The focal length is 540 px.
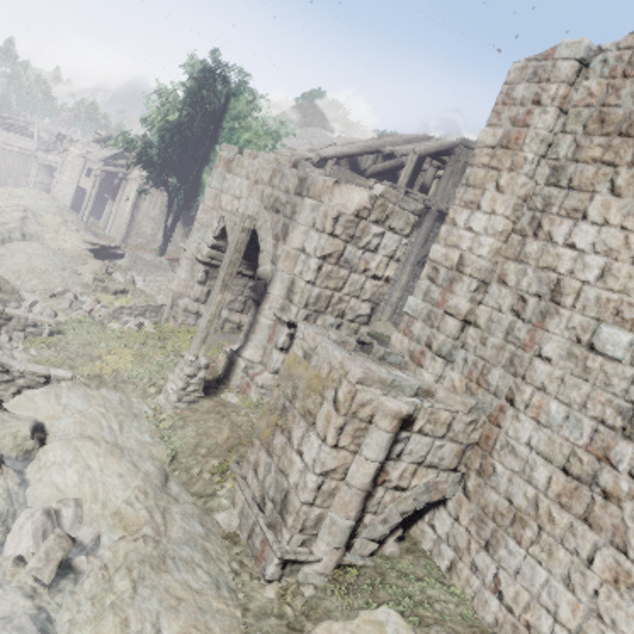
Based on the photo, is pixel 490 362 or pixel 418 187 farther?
pixel 418 187

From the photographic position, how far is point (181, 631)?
7.00m

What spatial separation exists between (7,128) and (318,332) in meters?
72.7

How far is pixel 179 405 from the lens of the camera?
12.6 m

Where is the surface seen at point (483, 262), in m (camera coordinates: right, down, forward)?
(2.68, -0.89, 9.56)

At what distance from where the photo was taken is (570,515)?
7827 millimetres

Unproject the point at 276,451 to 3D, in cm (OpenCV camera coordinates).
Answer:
(-73, 226, 908)

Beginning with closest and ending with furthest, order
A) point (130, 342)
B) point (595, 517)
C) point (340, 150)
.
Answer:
point (595, 517)
point (130, 342)
point (340, 150)

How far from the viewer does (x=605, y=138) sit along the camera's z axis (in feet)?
28.8

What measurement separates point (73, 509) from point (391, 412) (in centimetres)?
566

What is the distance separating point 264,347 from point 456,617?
25.3 ft

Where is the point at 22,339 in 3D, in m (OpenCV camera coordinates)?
(-8.57, 0.64, 14.74)

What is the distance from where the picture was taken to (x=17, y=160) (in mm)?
61344

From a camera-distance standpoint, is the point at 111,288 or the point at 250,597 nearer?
the point at 250,597

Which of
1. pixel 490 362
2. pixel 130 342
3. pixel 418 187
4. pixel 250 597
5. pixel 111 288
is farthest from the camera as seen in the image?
pixel 418 187

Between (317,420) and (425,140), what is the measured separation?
22864 mm

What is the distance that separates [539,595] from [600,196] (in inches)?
224

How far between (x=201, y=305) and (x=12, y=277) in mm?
7705

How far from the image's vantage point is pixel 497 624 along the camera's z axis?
812cm

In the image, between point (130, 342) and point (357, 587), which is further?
point (130, 342)

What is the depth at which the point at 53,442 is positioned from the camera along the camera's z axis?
10.0 m

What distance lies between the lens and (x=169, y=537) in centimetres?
860

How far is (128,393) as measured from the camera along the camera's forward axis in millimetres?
13305
